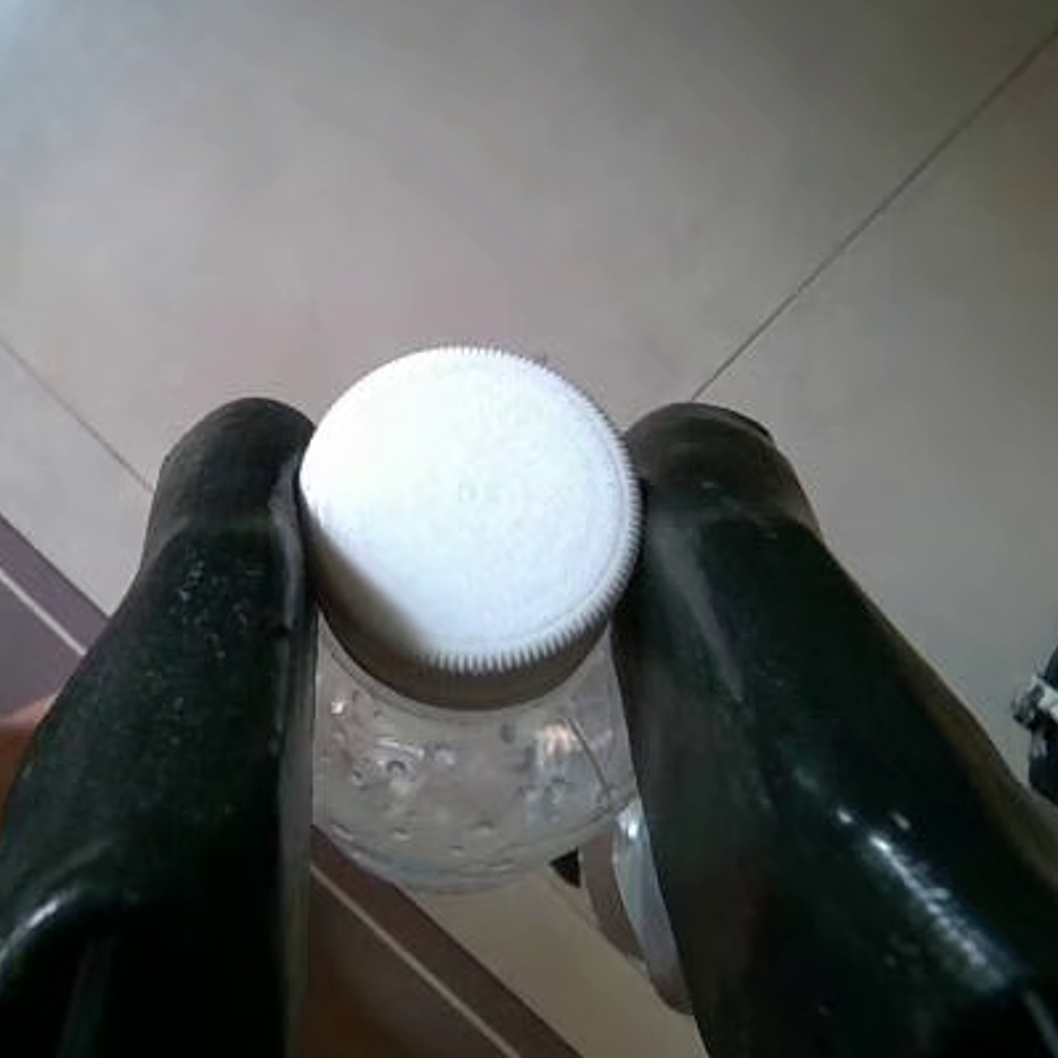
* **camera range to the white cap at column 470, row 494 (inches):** 3.2
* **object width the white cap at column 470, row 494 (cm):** 2.5
